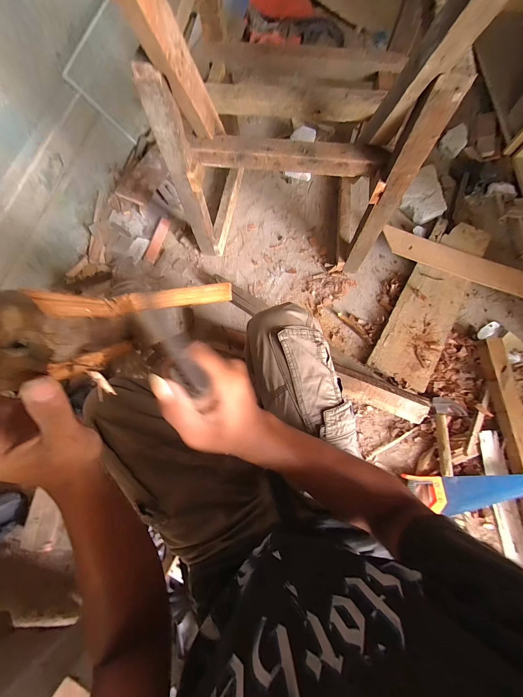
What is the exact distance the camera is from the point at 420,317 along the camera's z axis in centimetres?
85.6

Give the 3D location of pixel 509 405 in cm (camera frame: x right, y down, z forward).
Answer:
(71.0, 16.4, 73.8)

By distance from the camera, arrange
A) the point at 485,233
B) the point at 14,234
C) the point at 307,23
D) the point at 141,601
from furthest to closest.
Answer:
the point at 307,23
the point at 485,233
the point at 14,234
the point at 141,601

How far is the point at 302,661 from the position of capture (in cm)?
20.7

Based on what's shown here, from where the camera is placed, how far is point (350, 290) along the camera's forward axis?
921 millimetres

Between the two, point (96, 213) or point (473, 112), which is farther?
point (473, 112)

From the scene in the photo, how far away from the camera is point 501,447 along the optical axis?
0.757 meters

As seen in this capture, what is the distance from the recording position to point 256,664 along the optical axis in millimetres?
212

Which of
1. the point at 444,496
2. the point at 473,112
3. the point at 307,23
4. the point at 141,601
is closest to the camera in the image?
the point at 141,601

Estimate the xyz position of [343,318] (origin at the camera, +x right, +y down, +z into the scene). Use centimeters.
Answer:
(27.8, -10.4, 87.8)

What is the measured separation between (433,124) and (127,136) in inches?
44.92

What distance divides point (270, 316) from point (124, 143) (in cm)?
111.8

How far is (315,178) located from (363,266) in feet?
1.417

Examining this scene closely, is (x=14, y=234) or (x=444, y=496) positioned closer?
(x=444, y=496)

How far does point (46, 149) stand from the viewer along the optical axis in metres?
0.863

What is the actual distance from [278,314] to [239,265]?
1.828 feet

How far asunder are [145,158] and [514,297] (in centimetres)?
147.1

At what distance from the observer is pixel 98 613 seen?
0.849 ft

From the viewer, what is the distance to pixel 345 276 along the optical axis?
36.68 inches

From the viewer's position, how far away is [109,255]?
37.45 inches

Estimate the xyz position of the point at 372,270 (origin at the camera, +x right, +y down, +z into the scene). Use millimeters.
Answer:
(409, -287, 950)

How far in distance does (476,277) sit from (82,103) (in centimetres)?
152.7

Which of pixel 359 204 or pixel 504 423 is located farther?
pixel 359 204
